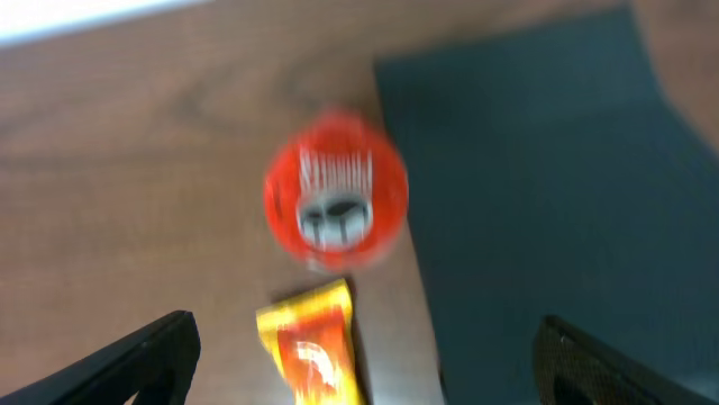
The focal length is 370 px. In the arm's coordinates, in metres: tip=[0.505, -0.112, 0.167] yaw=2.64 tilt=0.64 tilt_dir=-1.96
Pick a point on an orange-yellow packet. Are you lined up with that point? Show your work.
Orange-yellow packet: at (303, 325)
Where the gripper would land if lowered vertically: (380, 290)
Offset right in the image ≈ -0.051 m
Offset up in the image ≈ -0.022 m
Image right, in the arm's axes = (cos(yaw), sin(yaw)) = (cos(2.64), sin(2.64)) = (-0.877, 0.481)
Image up, in the arm's axes = (-sin(yaw), cos(yaw)) = (-0.481, -0.877)
Move = offset right · image right + offset up · image up = -0.051 · (-0.877, 0.481) + (-0.022) · (-0.481, -0.877) = (0.055, -0.005) m
Goal = tip + move = (0.505, -0.112) + (0.055, -0.005) = (0.560, -0.117) m
Distance to move = √(0.055² + (-0.005)²) = 0.055 m
Lined up (within 0.02 m)? 0.055 ≥ 0.02, so no
